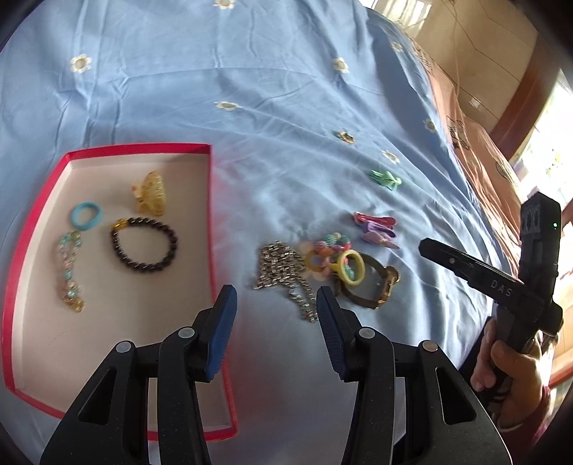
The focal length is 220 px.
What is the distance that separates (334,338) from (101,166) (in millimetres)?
310

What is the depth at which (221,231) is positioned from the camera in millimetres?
208

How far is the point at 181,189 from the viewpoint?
0.731 feet

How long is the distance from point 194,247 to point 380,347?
168 millimetres

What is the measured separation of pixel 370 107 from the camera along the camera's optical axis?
47.5 centimetres

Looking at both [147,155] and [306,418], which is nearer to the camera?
[306,418]

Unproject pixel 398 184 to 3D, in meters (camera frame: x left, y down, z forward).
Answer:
(-0.191, -0.081, 0.303)

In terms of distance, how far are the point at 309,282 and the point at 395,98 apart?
2.052 ft

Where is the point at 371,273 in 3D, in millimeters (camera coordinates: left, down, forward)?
(-100, 40, 217)

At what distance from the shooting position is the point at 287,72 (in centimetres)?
39.0

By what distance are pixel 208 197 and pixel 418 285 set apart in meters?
0.25

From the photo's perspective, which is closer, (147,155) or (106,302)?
(106,302)

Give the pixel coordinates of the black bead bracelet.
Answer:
(143, 245)

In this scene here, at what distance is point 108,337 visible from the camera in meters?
0.12

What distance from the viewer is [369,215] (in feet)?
0.89

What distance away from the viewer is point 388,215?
0.28 metres

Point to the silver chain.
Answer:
(279,265)

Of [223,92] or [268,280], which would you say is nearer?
[268,280]

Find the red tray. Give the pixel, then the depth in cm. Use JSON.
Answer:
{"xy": [185, 250], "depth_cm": 18.5}

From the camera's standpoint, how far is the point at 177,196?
0.712 ft
